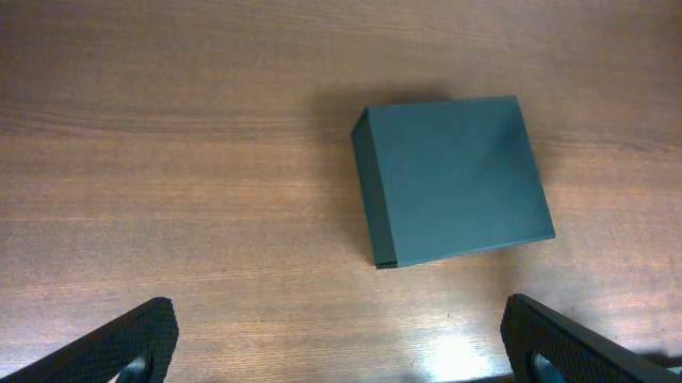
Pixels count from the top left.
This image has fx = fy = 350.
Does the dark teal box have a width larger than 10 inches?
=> No
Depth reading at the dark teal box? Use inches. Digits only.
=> 15.3
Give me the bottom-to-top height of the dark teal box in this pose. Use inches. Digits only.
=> 3.3
